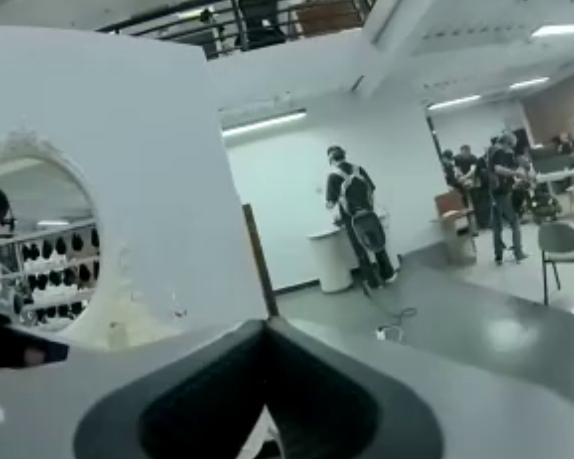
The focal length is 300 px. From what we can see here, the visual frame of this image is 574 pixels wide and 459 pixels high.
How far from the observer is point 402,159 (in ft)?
13.872

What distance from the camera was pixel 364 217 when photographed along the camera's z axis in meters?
3.337

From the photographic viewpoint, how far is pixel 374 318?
271.9 centimetres

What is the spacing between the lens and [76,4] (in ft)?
13.538

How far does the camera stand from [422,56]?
2.915 meters

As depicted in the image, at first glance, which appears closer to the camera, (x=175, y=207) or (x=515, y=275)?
(x=175, y=207)

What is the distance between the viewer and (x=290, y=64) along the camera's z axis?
2.813 metres

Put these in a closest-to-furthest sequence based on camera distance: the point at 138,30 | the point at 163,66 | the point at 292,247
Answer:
the point at 163,66
the point at 138,30
the point at 292,247

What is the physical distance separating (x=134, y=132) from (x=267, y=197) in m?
3.035

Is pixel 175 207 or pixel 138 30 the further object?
pixel 138 30

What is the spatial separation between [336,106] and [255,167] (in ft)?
4.981

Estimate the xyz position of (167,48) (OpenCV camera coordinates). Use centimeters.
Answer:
(-58.0, -86.3, 121.0)

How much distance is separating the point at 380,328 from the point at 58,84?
8.632 ft

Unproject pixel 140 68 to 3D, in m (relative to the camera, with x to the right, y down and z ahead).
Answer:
(-0.656, -0.697, 1.108)

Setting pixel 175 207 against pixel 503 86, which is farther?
pixel 503 86

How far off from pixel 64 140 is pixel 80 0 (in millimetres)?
6231

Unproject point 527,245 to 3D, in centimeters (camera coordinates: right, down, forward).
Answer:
(335.8, 35.0, 368.4)

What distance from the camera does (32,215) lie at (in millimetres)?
805

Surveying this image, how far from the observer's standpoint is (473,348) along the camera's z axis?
175.4cm

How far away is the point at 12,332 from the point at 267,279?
9.152ft

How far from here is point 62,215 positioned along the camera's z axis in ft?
2.858

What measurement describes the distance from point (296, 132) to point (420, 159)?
75.40 inches

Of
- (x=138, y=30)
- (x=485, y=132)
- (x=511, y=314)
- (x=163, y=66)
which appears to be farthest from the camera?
(x=485, y=132)
